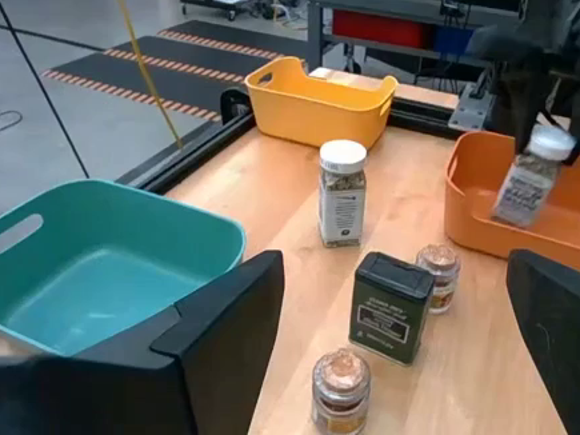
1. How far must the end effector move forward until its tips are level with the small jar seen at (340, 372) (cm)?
13.1
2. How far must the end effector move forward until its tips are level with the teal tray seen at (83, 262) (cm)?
27.4
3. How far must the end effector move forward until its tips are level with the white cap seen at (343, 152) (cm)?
30.6
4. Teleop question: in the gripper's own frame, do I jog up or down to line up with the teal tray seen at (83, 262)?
down
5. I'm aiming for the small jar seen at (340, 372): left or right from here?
left
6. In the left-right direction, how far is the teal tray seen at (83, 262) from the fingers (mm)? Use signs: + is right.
-273
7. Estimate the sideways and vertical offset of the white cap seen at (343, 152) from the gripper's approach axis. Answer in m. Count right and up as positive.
[-0.019, -0.044]
